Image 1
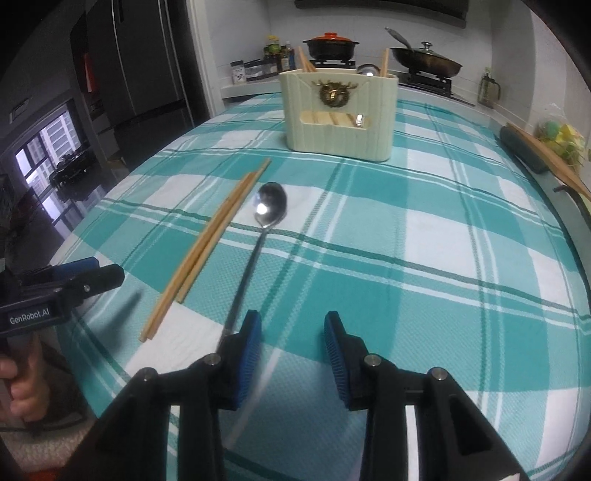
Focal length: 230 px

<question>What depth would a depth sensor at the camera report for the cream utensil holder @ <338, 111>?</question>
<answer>Relative to the camera, the cream utensil holder @ <338, 111> sits at a depth of 24.5 cm.</answer>
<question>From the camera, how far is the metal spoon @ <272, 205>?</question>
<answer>The camera sees the metal spoon @ <272, 205> at a depth of 20.6 cm.</answer>
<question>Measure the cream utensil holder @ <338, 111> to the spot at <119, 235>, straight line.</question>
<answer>Between the cream utensil holder @ <338, 111> and the spot at <119, 235>, the distance is 32.7 cm.</answer>
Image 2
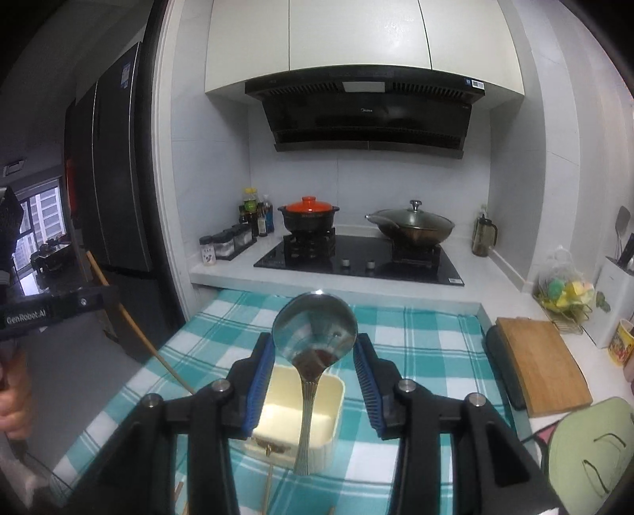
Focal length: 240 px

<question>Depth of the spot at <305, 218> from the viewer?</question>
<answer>The distance from the camera to the spot at <305, 218> is 89.4 cm.</answer>
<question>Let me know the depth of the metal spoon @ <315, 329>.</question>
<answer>The distance between the lens and the metal spoon @ <315, 329> is 10.6 cm.</answer>
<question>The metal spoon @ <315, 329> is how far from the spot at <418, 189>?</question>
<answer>A straight line from the spot at <418, 189> to the metal spoon @ <315, 329> would be 113.7 cm long.</answer>
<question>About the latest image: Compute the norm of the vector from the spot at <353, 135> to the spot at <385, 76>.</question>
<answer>The straight-line distance between the spot at <353, 135> and the spot at <385, 76> is 35.2 cm.</answer>
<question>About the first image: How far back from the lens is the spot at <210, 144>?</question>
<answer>In camera coordinates, the spot at <210, 144> has a depth of 38.6 cm.</answer>
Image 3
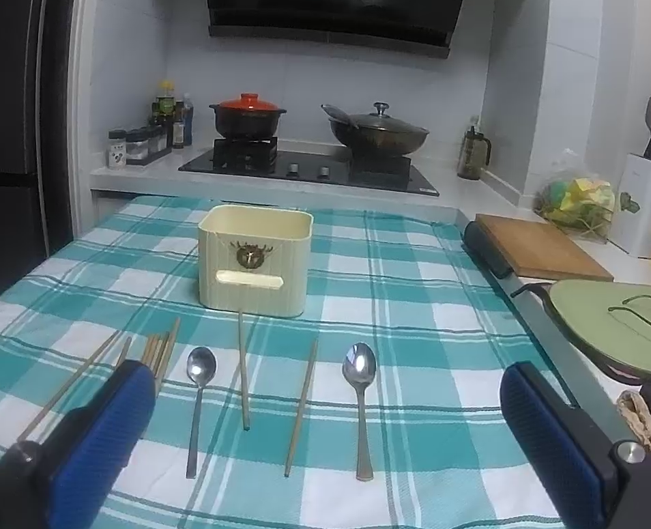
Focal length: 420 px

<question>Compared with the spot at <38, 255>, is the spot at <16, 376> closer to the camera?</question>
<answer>Yes</answer>
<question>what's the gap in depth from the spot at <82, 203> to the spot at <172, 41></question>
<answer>Along the optical axis, the spot at <172, 41> is offset behind the spot at <82, 203> by 37.0 cm.</answer>
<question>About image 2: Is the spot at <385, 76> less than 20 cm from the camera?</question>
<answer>No</answer>
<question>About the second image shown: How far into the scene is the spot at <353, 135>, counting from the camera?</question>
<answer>In camera coordinates, the spot at <353, 135> has a depth of 92.0 cm.</answer>
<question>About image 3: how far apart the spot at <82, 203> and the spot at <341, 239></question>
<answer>Going straight from the spot at <82, 203> to the spot at <341, 239> covers 72.3 cm.</answer>
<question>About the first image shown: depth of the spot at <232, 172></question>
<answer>The spot at <232, 172> lies at roughly 29.2 cm from the camera.</answer>
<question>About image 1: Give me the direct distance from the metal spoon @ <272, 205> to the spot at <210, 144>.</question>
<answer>Measured point to point, the metal spoon @ <272, 205> and the spot at <210, 144> are 28.5 cm apart.</answer>
